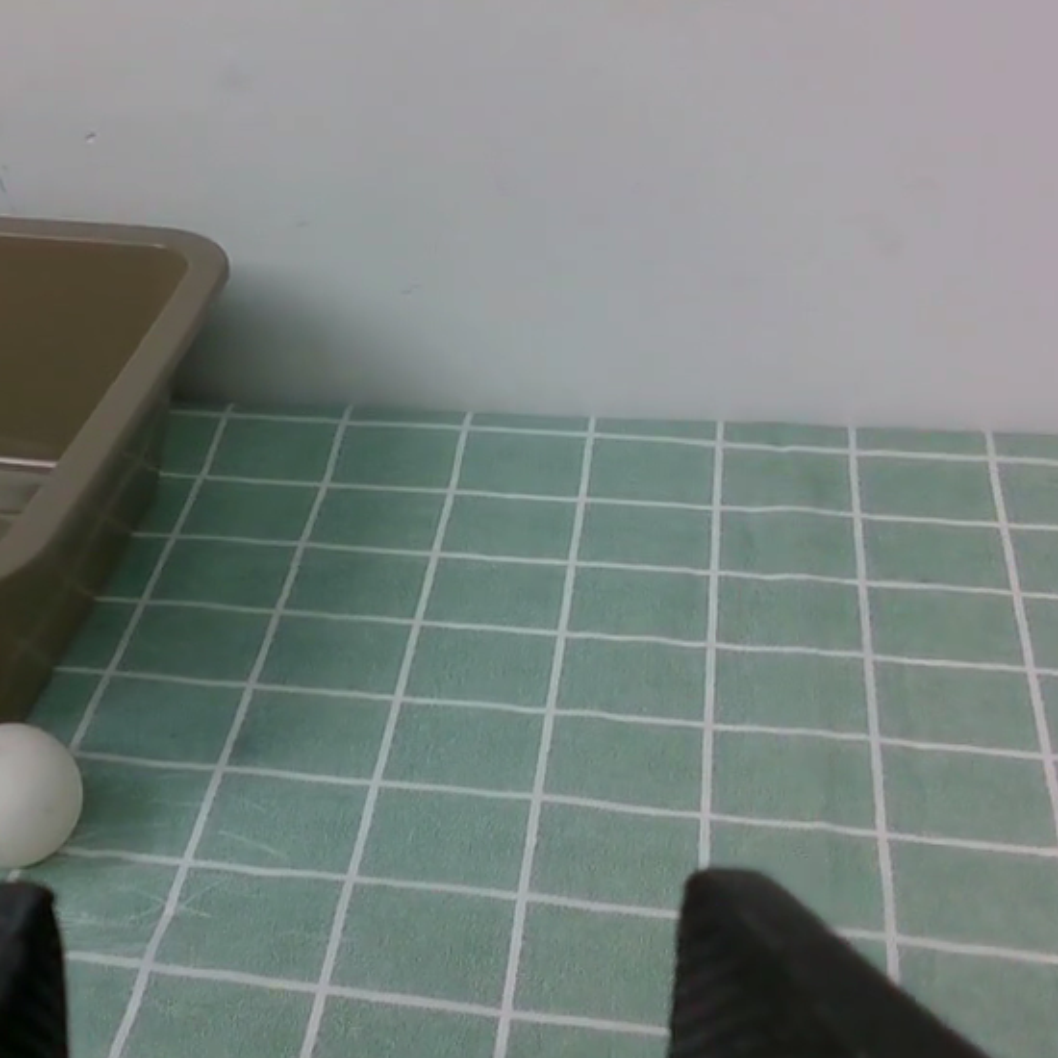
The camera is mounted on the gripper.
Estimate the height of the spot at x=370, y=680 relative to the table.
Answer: 0.0 cm
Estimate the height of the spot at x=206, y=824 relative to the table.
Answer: 0.0 cm
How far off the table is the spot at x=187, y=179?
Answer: 9.6 cm
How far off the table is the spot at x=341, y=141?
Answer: 11.2 cm
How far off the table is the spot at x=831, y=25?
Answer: 15.4 cm
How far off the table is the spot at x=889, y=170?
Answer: 10.3 cm
